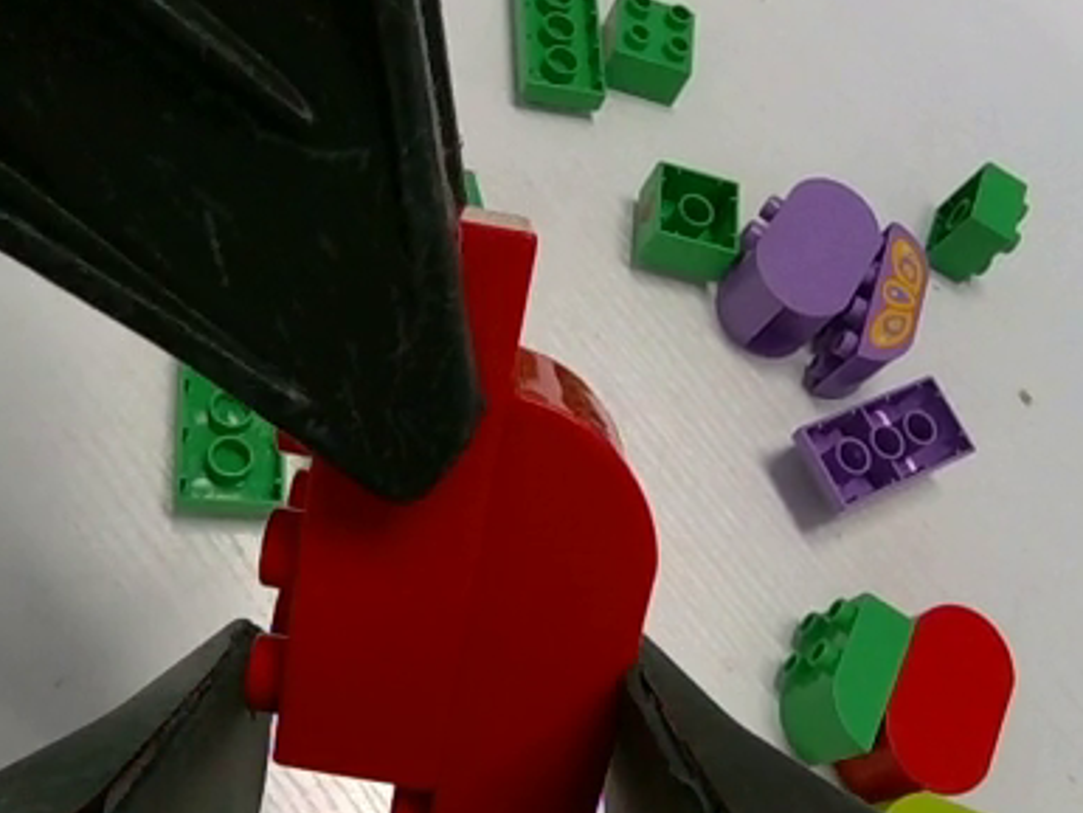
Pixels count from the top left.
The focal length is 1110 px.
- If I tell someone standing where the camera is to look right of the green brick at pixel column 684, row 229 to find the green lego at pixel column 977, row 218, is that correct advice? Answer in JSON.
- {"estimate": "yes"}
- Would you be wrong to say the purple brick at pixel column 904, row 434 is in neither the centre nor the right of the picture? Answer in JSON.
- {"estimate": "yes"}
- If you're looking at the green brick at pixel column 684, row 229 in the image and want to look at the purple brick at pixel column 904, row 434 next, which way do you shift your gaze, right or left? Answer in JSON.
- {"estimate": "right"}
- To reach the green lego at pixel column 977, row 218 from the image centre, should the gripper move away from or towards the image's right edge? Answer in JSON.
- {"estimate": "towards"}
